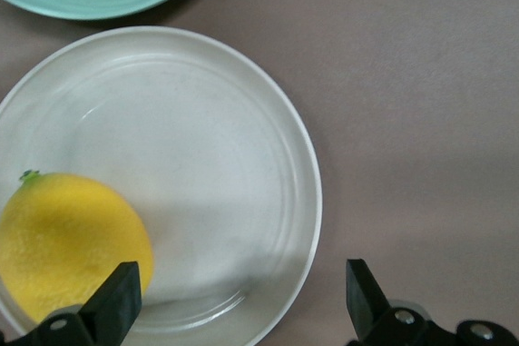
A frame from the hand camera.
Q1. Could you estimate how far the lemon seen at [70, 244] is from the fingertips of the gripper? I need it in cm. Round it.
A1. approx 8 cm

